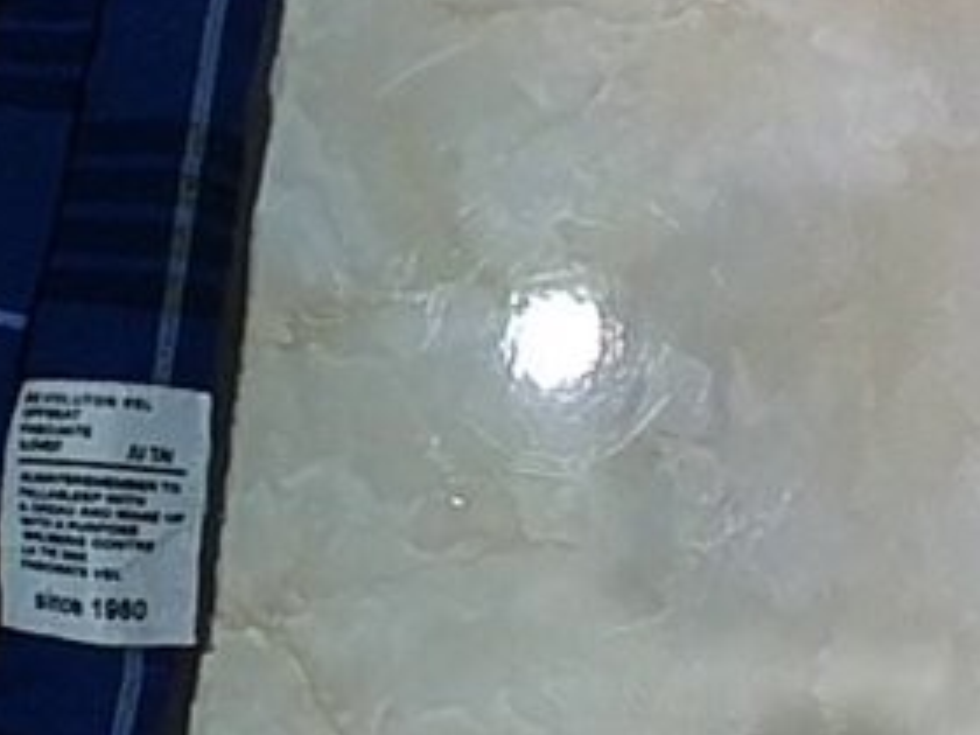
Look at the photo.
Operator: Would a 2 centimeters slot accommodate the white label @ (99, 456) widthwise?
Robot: nope
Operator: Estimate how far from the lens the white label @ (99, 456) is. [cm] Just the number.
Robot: 22.1
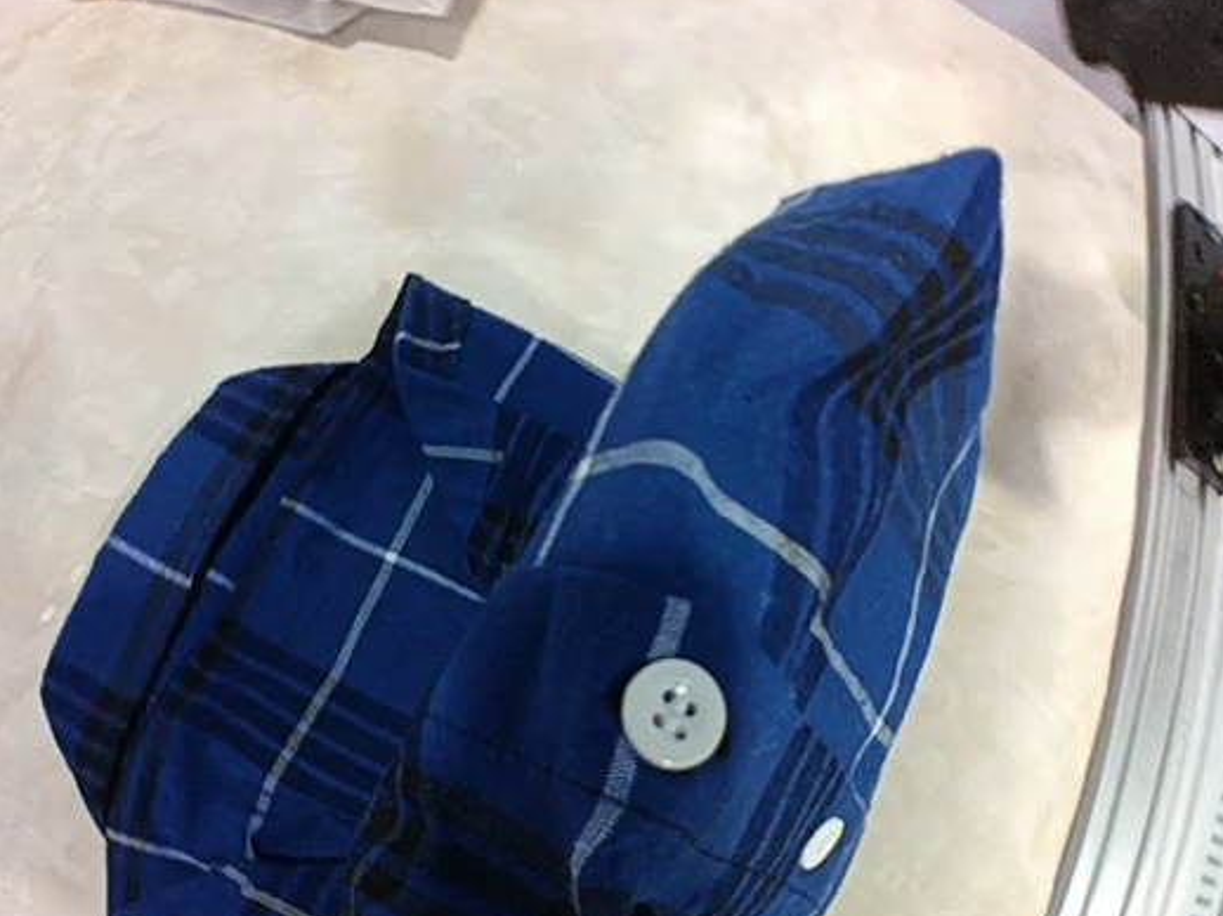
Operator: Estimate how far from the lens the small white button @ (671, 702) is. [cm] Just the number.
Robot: 8.8
